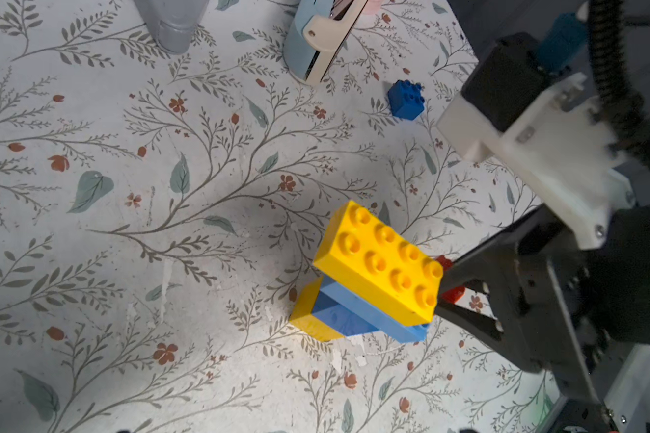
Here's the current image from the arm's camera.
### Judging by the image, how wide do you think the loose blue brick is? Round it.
4 cm

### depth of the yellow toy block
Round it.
16 cm

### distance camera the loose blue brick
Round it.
37 cm

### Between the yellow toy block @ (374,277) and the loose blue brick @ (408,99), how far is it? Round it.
28 cm

